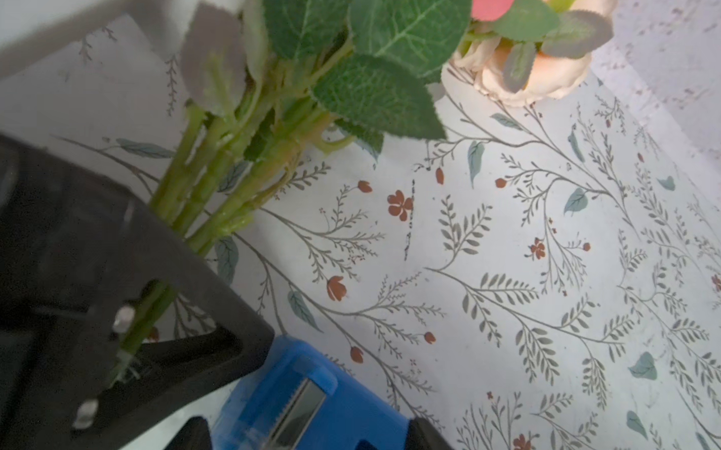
<question>Tell me how far into the scene point (x=391, y=421) sits, measured from the camera. A rough figure will do.</question>
<answer>Estimated at 13 cm.</answer>
<question>How far from the camera would you say point (x=708, y=289) is? A rough figure will do.</question>
<answer>It's 34 cm away.</answer>
<question>How far off is point (x=456, y=395) from whoever took this picture? A rough figure will do.</question>
<answer>Estimated at 19 cm.</answer>
<question>distance camera point (x=402, y=3)
A rough figure will do.</question>
<answer>Depth: 11 cm.</answer>
<question>Work out how far point (x=441, y=258) is from the camera's viewpoint. A rough figure will do.</question>
<answer>Depth: 20 cm.</answer>
<question>How far is point (x=265, y=342) from me, looking through this camera? A rough figure will do.</question>
<answer>It's 12 cm away.</answer>
<question>Need depth of point (x=691, y=405) from the camera. A rough figure will do.</question>
<answer>Point (x=691, y=405) sits about 29 cm away.</answer>
